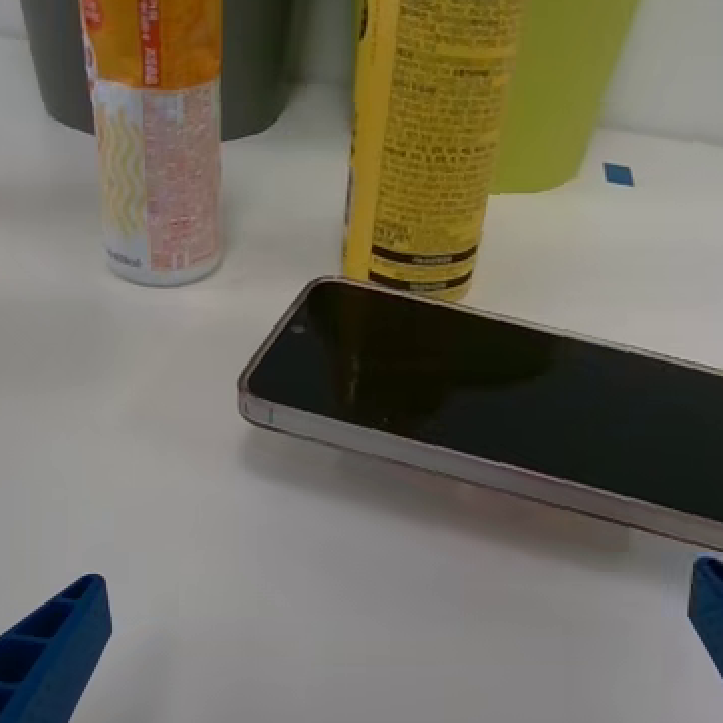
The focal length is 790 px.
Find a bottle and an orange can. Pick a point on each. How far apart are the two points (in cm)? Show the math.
Bottle: at (442, 59), depth ≈ 29.2 cm
Orange can: at (149, 109), depth ≈ 30.0 cm
Difference in the image plane ≈ 11.3 cm
Depth difference = 30.0 − 29.2 = 0.8 cm
Distance = √(difference in the image plane² + depth difference²) = √(11.3² + 0.8²) = 11.3 cm
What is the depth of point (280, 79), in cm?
52.4
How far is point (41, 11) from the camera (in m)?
0.446
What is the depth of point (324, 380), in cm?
24.4
